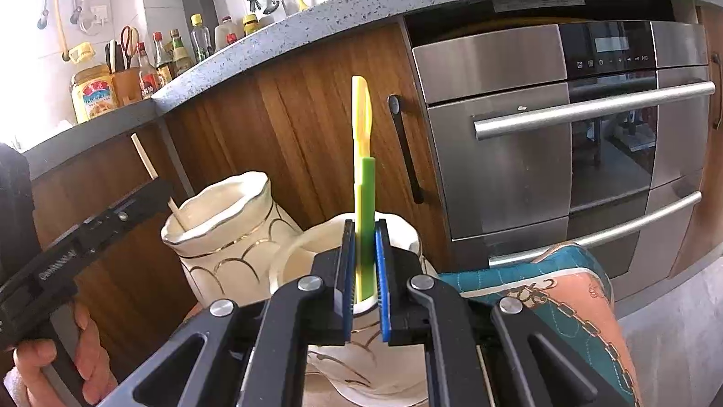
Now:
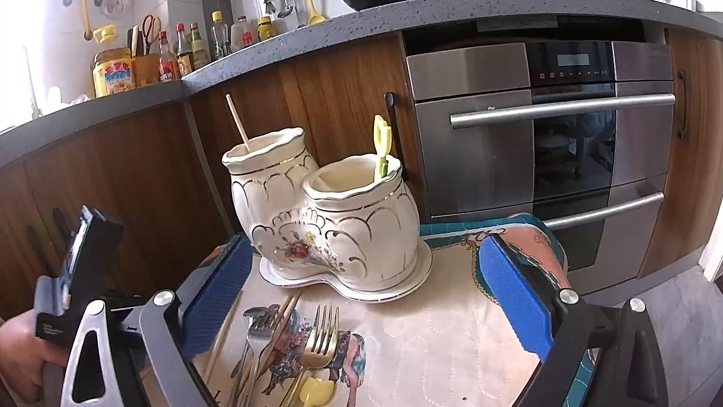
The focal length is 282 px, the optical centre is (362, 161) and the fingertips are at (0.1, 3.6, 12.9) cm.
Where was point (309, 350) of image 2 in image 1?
out of view
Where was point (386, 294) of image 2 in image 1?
[401, 404]
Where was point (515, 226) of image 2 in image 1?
[566, 274]
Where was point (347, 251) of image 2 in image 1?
[341, 374]
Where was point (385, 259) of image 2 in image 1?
[399, 372]
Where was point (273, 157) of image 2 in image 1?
[221, 237]
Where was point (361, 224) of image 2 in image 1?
[359, 349]
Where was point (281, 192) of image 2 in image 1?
[238, 284]
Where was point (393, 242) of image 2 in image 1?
[409, 359]
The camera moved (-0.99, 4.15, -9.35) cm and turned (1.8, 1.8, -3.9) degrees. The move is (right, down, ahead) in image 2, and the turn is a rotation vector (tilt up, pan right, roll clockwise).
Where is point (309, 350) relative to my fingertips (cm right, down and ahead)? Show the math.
Same point in image 1: out of view, so can't triangulate
Estimated depth ~ 19.0 cm
Right of the camera ~ -4.3 cm
Down from the camera ~ 15.5 cm
Offset = (right, down, depth) - fingertips = (-4.3, 15.5, 19.0) - (0.1, 3.6, 12.9) = (-4.4, 11.9, 6.1) cm
Is that point where the fingertips would close? no
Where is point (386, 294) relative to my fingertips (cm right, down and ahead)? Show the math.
Same point in image 1: (401, 404)
Lens distortion: too large to triangulate
Estimated depth ~ 21.1 cm
Right of the camera ~ 2.0 cm
Down from the camera ~ 10.9 cm
Offset = (right, down, depth) - fingertips = (2.0, 10.9, 21.1) - (0.1, 3.6, 12.9) = (1.9, 7.3, 8.2) cm
Is that point where the fingertips would close? no
